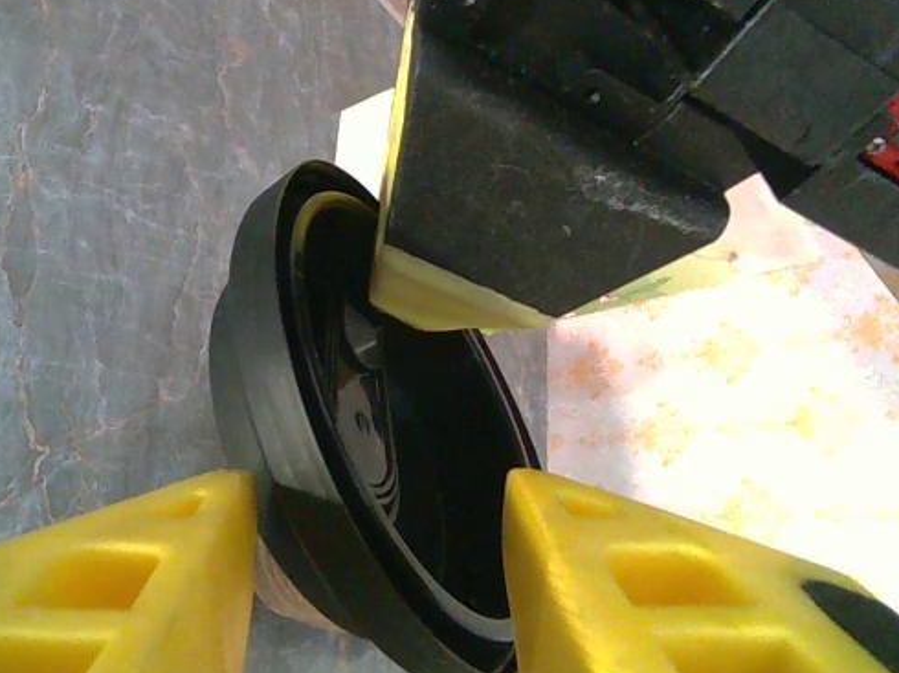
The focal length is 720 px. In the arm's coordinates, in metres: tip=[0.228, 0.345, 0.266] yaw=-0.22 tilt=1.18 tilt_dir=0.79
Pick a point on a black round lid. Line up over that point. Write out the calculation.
Black round lid: pixel (377, 428)
Going straight down, the gripper lands at: (375, 504)
Error right in the picture: about 0.049 m
Error up in the picture: about 0.021 m
Picture right, in the arm's axes = (cos(yaw), sin(yaw)) = (cos(-0.22), sin(-0.22)) = (0.976, -0.218)
Picture up, in the arm's axes = (-sin(yaw), cos(yaw)) = (0.218, 0.976)
Move = error right * picture right + error up * picture up = 0.049 * (0.976, -0.218) + 0.021 * (0.218, 0.976) = (0.052, 0.010) m
New position = tip + move = (0.228, 0.345) + (0.052, 0.010) = (0.280, 0.355) m
Distance to move = sqrt(0.052^2 + 0.010^2) = 0.053 m
Lined up to begin with (within 0.02 m)? 0.053 >= 0.02, so no
